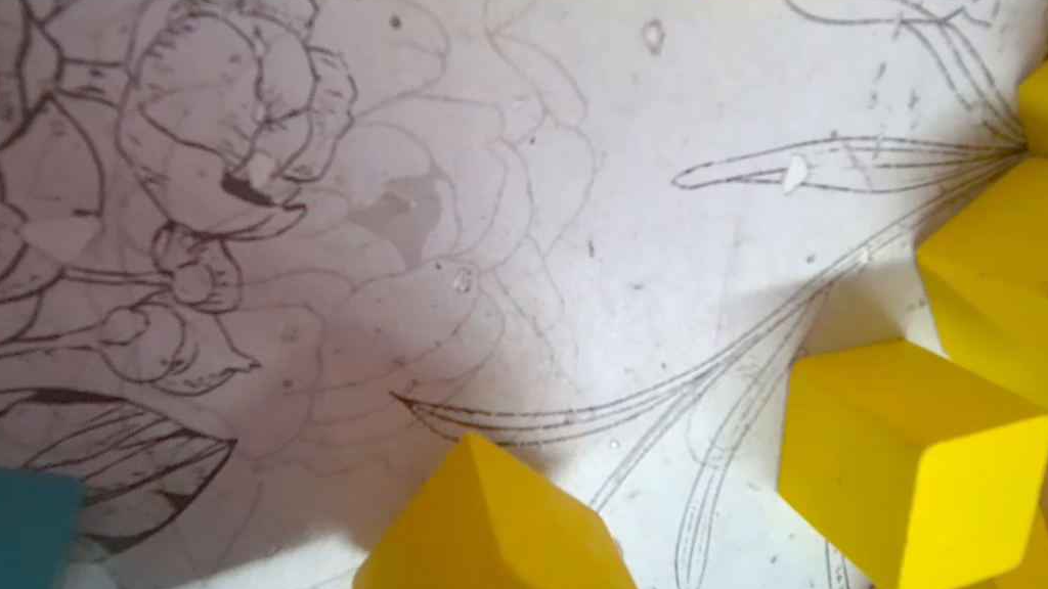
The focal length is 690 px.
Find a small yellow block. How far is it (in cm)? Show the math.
Location: (916, 454)
Endpoints: (879, 587), (934, 355)
Apparent span = sqrt((934 - 879)^2 + (587 - 355)^2) = 238 px
True span: about 4.0 cm
Depth = focal length * true span / apparent span = 690 * 4.0 / 238 = 11.6 cm
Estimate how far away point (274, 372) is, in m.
0.10
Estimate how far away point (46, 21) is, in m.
0.08
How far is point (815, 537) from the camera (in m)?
0.15
